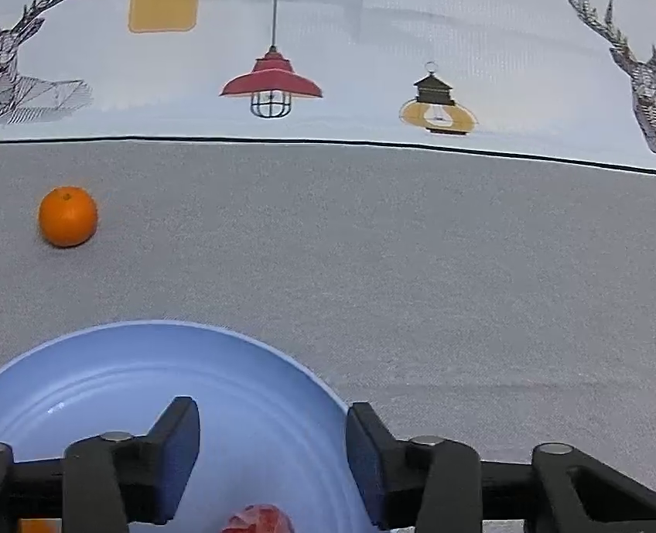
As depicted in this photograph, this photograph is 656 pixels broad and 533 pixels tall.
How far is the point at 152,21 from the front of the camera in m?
0.46

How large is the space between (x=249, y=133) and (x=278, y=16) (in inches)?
4.95

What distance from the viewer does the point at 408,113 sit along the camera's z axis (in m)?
0.46

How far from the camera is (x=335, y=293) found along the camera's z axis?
1.062 feet

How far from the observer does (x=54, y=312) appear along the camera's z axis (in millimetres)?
296

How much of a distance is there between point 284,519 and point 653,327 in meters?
0.26

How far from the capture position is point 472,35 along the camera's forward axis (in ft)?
1.59

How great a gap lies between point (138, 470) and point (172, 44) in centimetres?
44.7

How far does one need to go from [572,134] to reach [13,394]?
46.6 cm

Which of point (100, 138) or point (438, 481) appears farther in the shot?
point (100, 138)

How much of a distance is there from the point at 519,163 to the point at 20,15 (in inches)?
18.30

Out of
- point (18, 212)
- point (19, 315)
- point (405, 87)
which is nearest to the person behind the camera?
point (19, 315)

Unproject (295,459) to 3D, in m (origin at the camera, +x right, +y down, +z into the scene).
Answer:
(-0.013, 0.083, 0.241)

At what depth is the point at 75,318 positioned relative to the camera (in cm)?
29.6

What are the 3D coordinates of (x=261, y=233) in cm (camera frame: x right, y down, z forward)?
(-4.1, -2.1, 35.5)

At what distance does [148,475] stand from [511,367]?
245 mm

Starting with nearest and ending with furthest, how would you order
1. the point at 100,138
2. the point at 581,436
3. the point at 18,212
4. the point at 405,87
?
the point at 581,436 → the point at 18,212 → the point at 100,138 → the point at 405,87

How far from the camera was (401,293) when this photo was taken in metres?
0.33

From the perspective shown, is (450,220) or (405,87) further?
(405,87)

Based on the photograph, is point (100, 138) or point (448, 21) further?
point (448, 21)

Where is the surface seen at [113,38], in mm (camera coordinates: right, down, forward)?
(-186, -204, 459)

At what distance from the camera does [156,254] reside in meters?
0.34

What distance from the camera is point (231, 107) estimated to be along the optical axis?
44.6cm
